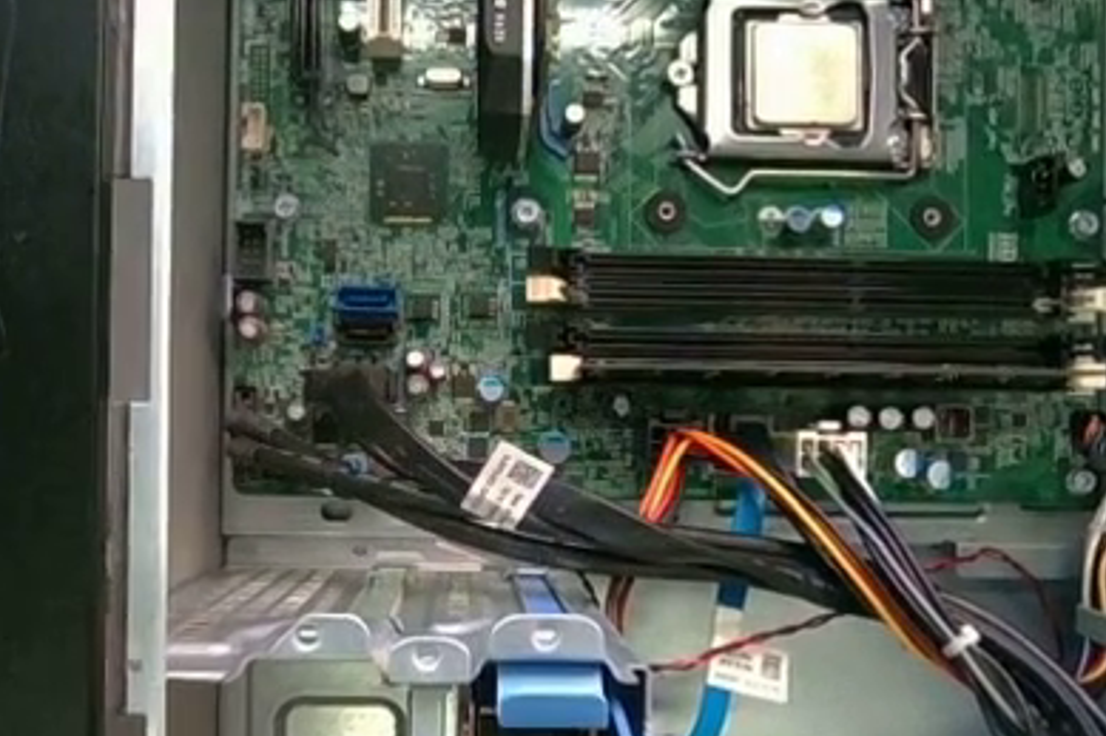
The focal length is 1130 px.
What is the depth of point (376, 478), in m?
0.259
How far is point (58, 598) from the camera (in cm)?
15.4
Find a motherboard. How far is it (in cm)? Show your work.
Location: (672, 75)
Endpoints: (237, 129), (1104, 129)
Span in pixels = 1104 − 237 = 867 px
True span ≈ 24.4 cm
Distance = focal length × true span / span in pixels = 1130 × 24.4 / 867 = 31.8 cm
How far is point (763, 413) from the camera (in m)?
0.308
